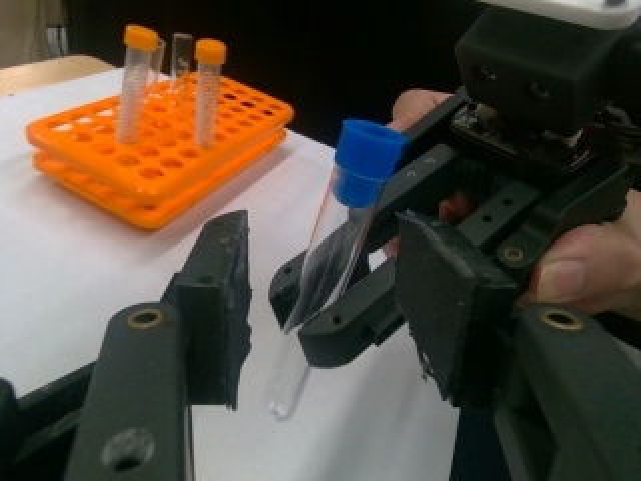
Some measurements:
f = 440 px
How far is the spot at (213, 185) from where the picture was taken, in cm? about 36.8 centimeters
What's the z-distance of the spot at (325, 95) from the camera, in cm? about 108.1 centimeters
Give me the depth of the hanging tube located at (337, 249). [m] about 0.123 meters
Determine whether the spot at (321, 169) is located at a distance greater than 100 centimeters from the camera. no
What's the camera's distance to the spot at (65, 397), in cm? about 6.5 centimeters
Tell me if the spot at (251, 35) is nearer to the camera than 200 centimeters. yes
